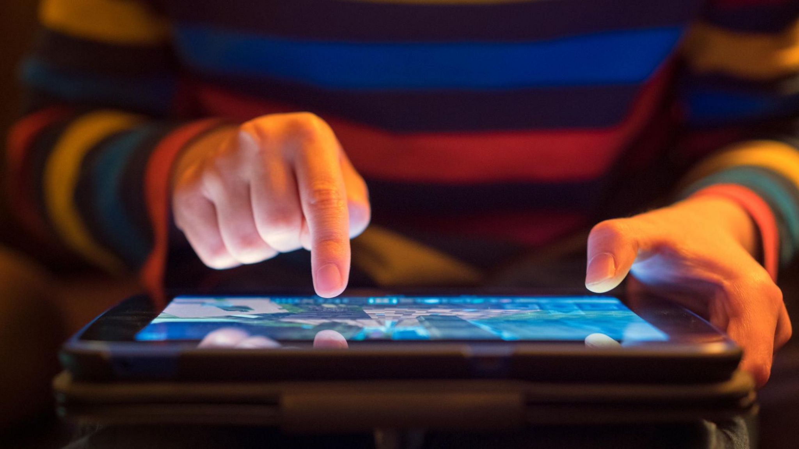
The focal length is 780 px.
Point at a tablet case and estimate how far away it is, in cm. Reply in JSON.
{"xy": [403, 404], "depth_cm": 26.4}
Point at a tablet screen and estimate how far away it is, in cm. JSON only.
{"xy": [403, 320], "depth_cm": 32.1}
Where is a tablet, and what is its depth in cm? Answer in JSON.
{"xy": [407, 339], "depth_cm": 28.7}
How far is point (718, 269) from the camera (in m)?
0.348
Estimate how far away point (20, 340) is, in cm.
38.8
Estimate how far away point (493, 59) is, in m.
0.470
